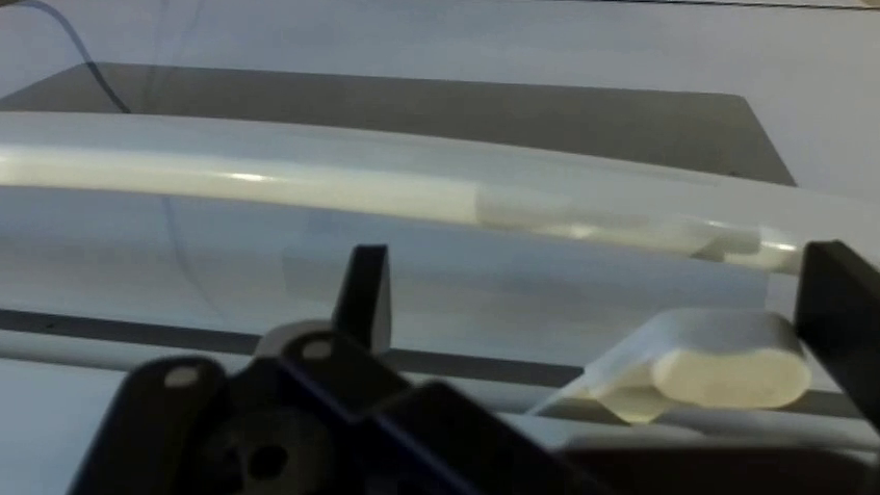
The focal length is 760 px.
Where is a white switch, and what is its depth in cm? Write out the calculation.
Pixel: (724, 375)
Opposite edges: (663, 312), (674, 409)
Apparent size = √((674 - 663)² + (409 - 312)²) = 98 px
True size ≈ 2.1 cm
Depth = focal length × true size / apparent size = 760 × 2.1 / 98 = 16.3 cm
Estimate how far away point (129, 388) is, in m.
0.106
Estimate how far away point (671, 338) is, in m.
0.162
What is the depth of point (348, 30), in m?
0.572
